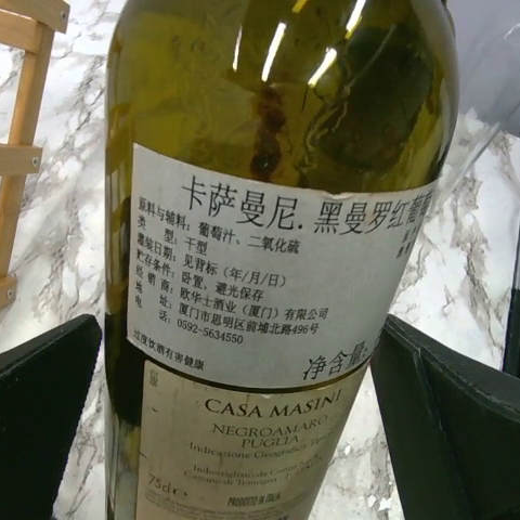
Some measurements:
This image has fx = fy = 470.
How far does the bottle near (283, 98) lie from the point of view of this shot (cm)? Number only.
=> 7.3
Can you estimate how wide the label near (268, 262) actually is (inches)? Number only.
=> 2.2
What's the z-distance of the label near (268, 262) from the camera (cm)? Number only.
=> 8.3
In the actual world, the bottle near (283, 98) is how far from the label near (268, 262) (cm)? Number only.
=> 2.7
